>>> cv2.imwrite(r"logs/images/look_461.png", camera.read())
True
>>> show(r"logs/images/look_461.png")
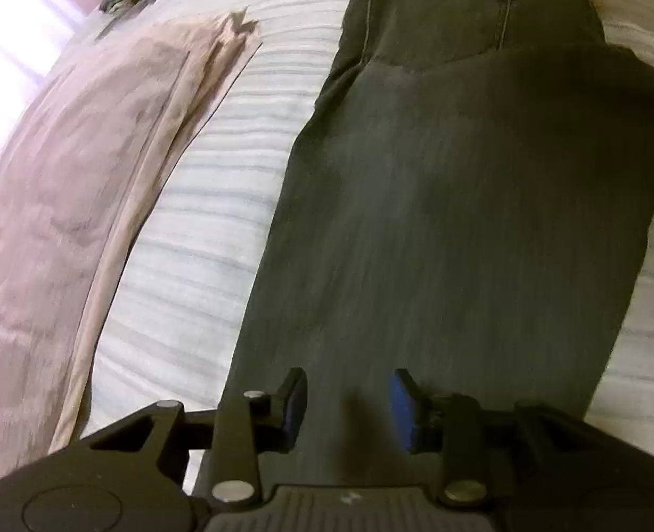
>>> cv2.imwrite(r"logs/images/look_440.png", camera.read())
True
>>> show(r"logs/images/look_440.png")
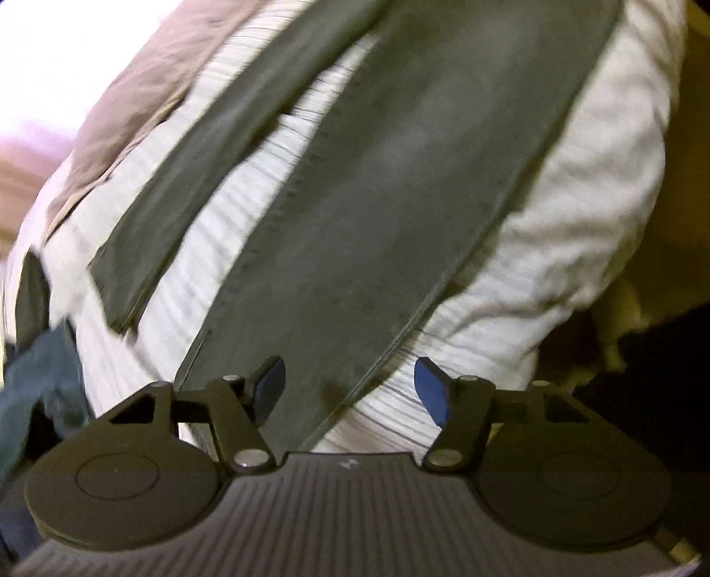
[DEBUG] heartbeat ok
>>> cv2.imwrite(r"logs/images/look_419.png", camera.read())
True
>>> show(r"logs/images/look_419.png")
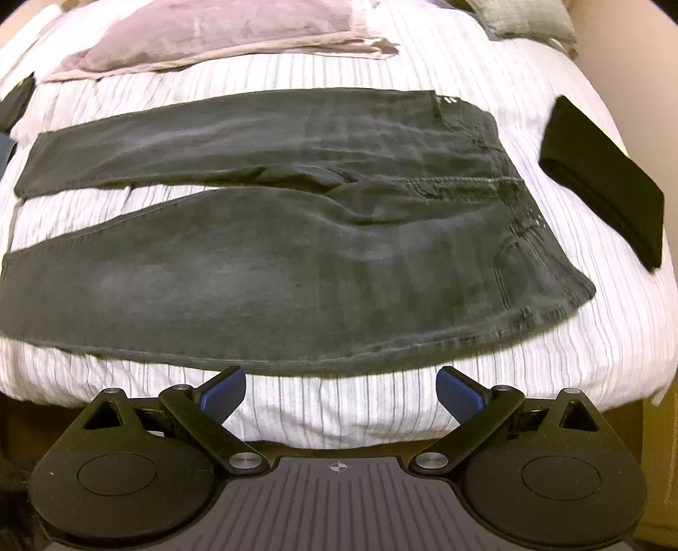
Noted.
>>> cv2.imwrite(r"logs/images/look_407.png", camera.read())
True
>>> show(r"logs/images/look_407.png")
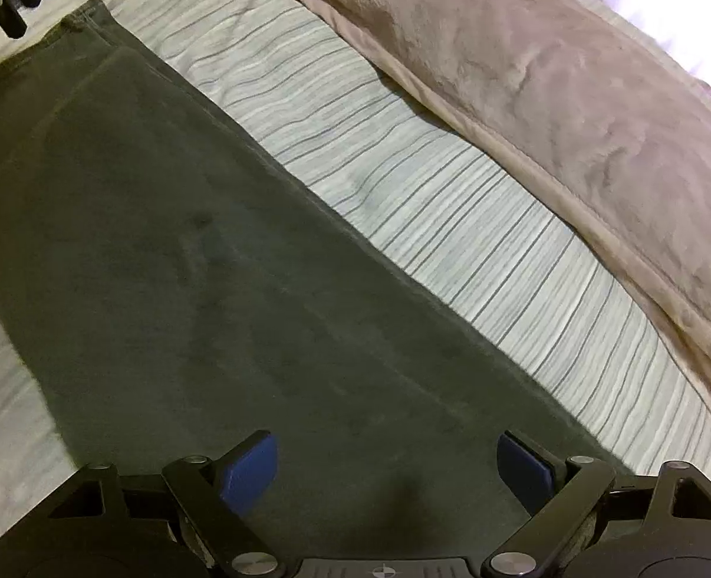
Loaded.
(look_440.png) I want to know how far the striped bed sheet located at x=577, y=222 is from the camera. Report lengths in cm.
16.8 cm
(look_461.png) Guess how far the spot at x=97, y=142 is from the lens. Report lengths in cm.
30.5 cm
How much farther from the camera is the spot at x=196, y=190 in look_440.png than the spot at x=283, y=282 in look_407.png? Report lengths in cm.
7.9 cm
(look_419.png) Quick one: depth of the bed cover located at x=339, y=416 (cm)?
30.0 cm
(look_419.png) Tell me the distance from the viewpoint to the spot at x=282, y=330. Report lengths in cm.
31.3 cm
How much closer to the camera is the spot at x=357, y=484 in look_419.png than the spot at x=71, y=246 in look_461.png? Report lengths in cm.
24.1 cm
